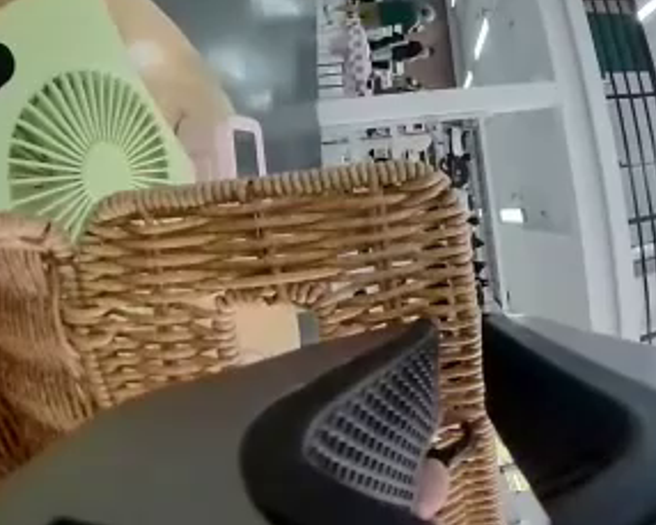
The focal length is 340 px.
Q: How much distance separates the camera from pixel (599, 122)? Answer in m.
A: 2.30 m
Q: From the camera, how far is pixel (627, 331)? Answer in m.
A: 2.54 m
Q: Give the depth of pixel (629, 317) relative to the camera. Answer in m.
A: 2.51 m
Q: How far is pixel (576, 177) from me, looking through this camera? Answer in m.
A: 2.51 m
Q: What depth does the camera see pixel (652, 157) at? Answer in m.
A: 2.52 m
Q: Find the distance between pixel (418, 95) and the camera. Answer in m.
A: 2.73 m
